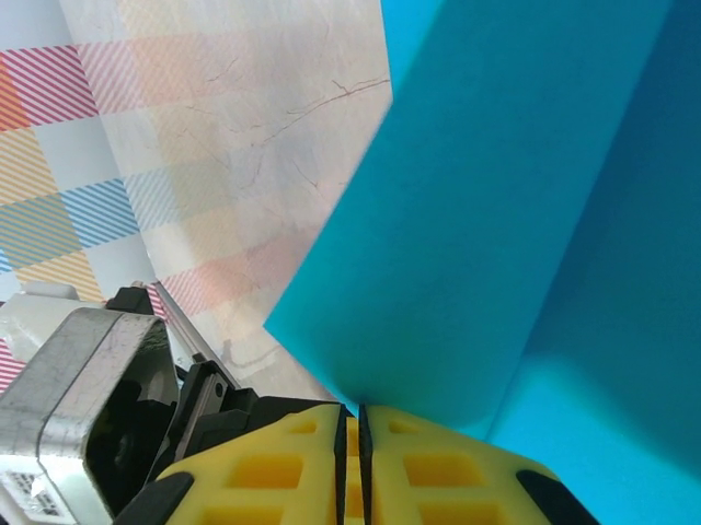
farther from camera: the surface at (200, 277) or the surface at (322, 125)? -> Probably the surface at (200, 277).
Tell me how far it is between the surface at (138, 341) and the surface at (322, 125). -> Around 8.3 centimetres, point to point.
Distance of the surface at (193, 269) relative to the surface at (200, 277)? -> About 2.0 centimetres, straight-line.
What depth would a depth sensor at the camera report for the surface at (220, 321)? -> The depth is 36.6 centimetres.
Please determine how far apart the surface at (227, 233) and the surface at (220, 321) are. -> The distance is about 12.9 centimetres.
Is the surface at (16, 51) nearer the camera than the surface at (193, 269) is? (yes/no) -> no
